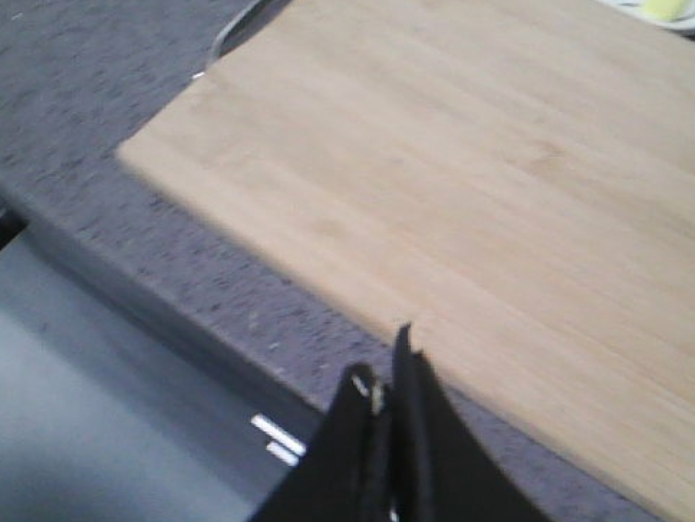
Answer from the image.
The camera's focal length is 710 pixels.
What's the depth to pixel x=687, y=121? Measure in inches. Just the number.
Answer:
14.2
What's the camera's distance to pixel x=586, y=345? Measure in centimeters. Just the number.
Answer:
30.5
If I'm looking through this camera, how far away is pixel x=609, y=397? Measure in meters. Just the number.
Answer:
0.294
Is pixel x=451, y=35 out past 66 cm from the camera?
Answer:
no
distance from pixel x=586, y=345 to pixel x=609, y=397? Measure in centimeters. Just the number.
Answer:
2.3
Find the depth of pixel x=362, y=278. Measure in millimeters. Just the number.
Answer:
328
